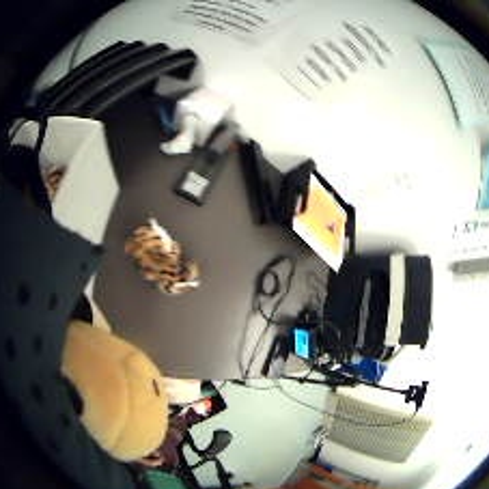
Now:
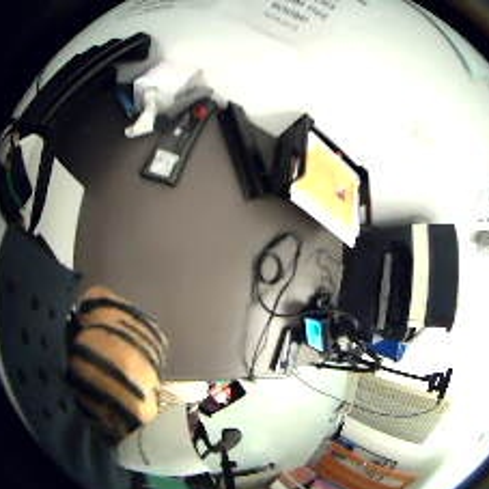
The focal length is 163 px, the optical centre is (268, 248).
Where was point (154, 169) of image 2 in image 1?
[185, 187]
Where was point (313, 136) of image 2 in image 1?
[314, 178]
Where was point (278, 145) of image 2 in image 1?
[284, 181]
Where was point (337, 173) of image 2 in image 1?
[329, 210]
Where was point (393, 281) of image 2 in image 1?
[371, 304]
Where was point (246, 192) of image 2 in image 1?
[257, 218]
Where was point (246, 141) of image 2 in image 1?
[261, 175]
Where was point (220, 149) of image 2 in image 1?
[239, 179]
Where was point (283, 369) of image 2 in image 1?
[272, 375]
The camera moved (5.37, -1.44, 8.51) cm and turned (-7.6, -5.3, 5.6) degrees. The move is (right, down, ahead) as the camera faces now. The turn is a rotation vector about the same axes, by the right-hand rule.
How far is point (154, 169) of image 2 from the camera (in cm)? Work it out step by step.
Match in image 1: (185, 187)
Lens distortion: too large to triangulate
Depth ~ 27.6 cm
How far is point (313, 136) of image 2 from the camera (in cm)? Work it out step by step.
Match in image 1: (314, 178)
Lens distortion: too large to triangulate
Depth ~ 43.1 cm
